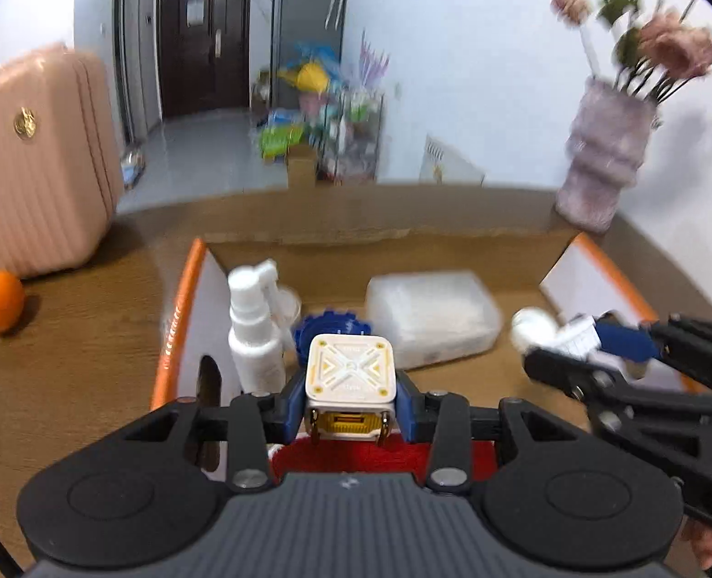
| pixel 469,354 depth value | 22.9 centimeters |
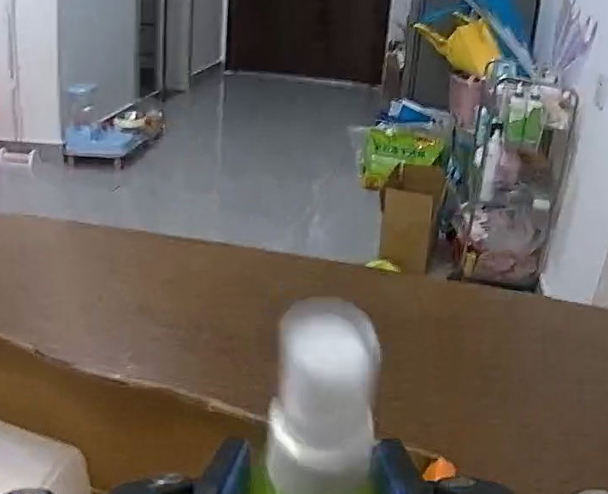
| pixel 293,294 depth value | 38.1 centimeters |
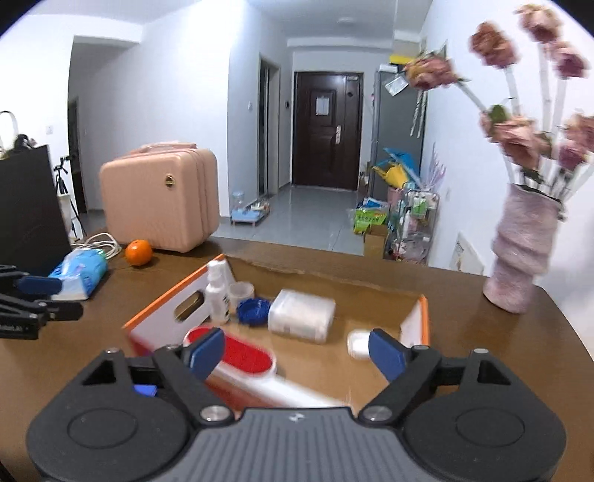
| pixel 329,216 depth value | 329.1 centimeters |
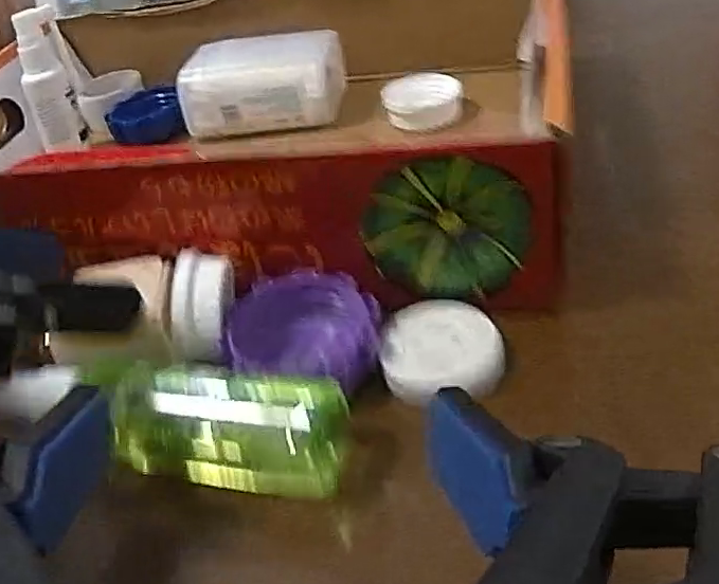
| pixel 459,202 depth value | 24.5 centimeters |
